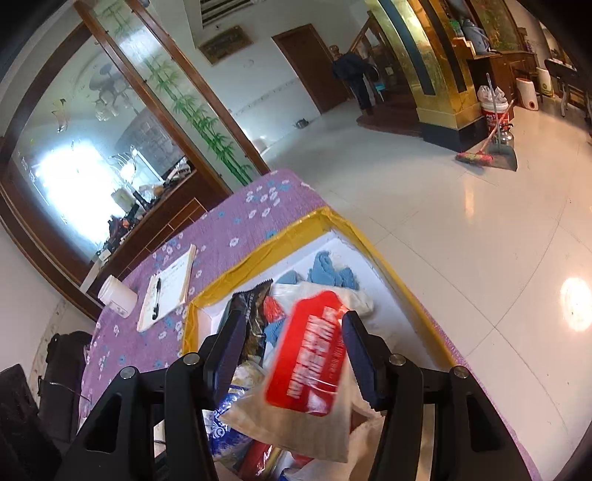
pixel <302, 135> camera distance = 355.9 cm
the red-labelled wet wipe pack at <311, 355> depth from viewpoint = 12.2 cm
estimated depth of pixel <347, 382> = 11.4 cm
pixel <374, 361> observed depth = 7.5 cm
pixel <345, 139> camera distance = 252.6 cm
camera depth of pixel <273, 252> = 27.5 cm
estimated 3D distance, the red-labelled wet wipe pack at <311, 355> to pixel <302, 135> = 404.9 cm
